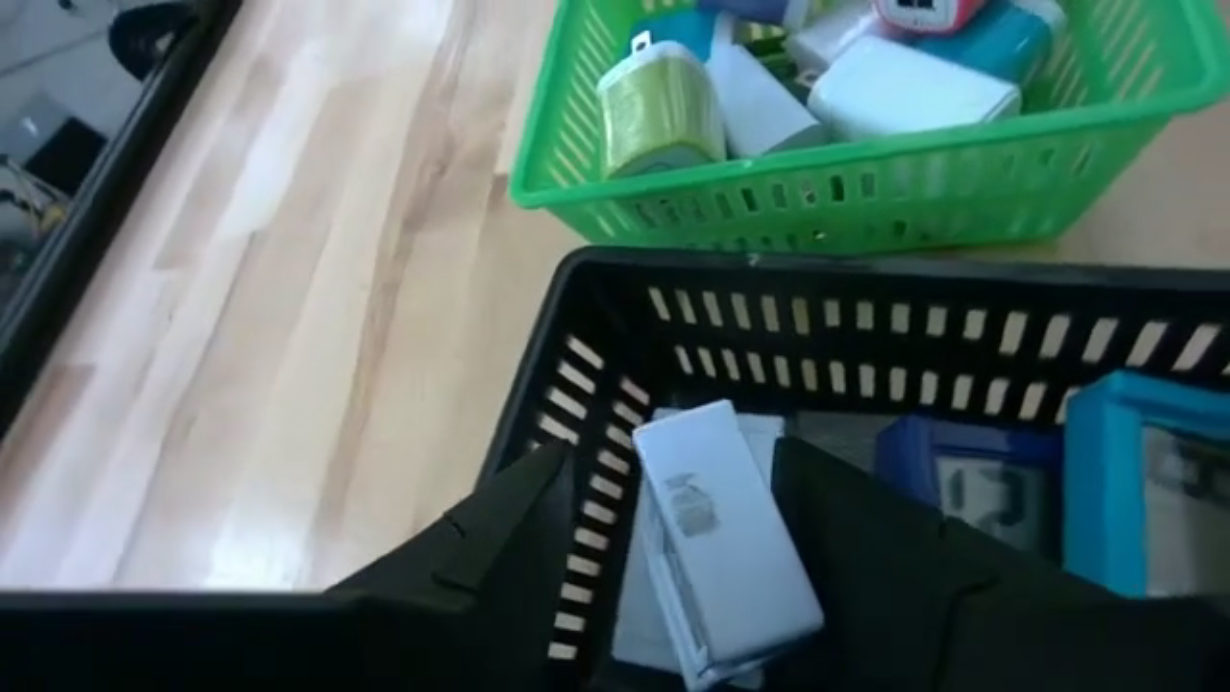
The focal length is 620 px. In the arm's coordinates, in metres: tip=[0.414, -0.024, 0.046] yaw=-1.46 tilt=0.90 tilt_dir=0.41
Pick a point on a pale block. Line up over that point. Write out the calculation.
Pale block: pixel (725, 543)
Going straight down, the gripper lands at: (689, 473)
Offset right in the image ≈ 0.006 m
Offset up in the image ≈ -0.014 m
Image right, in the arm's axes = (cos(yaw), sin(yaw)) = (cos(-1.46), sin(-1.46)) = (0.111, -0.994)
Image up, in the arm's axes = (-sin(yaw), cos(yaw)) = (0.994, 0.111)
Move = offset right · image right + offset up · image up = 0.006 · (0.111, -0.994) + (-0.014) · (0.994, 0.111) = (-0.013, -0.008) m
Goal = tip + move = (0.414, -0.024) + (-0.013, -0.008) = (0.401, -0.032) m
Length of the move = √((-0.013)² + (-0.008)²) = 0.015 m
Lined up to begin with (within 0.02 m)? 0.015 < 0.02, so yes
